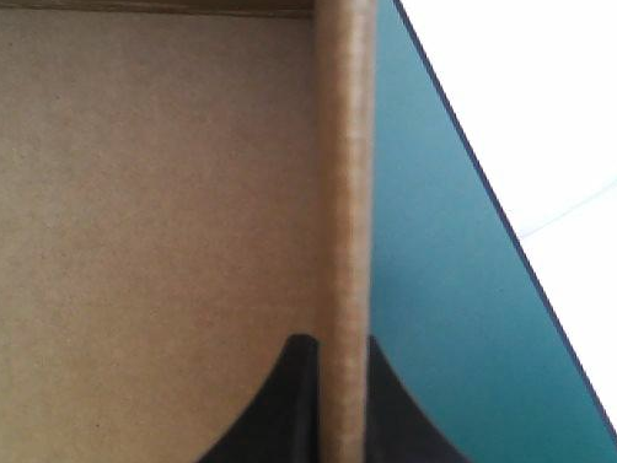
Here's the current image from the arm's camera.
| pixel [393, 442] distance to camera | 0.081 m |
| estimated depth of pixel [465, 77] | 0.355 m |
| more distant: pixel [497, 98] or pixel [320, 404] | Pixel [497, 98] |
